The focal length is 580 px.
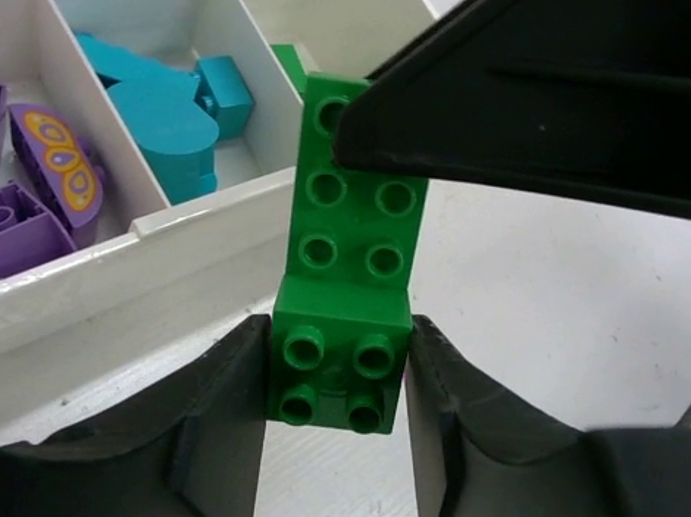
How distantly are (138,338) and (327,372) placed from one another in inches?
6.47

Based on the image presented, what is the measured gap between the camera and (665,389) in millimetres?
405

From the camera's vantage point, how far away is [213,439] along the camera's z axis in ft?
0.280

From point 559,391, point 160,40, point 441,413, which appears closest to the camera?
point 441,413

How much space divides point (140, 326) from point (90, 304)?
0.116ft

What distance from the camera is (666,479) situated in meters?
0.031

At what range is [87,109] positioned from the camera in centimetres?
25.3

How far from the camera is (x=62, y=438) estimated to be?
0.239 ft

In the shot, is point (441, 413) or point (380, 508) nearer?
point (441, 413)

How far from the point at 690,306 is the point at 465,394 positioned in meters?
0.450

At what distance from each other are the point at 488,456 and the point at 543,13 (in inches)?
3.48

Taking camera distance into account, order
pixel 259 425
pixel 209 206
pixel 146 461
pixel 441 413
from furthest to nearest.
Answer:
pixel 209 206, pixel 259 425, pixel 441 413, pixel 146 461

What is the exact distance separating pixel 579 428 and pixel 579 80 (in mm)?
302

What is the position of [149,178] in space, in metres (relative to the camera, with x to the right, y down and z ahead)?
(-0.078, -0.032, 0.231)

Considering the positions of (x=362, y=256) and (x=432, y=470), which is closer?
(x=432, y=470)

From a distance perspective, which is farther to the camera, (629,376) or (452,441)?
(629,376)

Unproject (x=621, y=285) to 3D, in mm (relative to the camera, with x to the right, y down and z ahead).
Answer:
(211, 21, 430)

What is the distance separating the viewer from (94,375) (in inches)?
10.07

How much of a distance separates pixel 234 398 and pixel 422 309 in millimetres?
252

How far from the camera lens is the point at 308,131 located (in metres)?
0.129

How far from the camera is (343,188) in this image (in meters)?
0.131

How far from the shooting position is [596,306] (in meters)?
0.408

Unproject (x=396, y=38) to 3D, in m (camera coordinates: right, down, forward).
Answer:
(0.029, -0.126, 0.329)
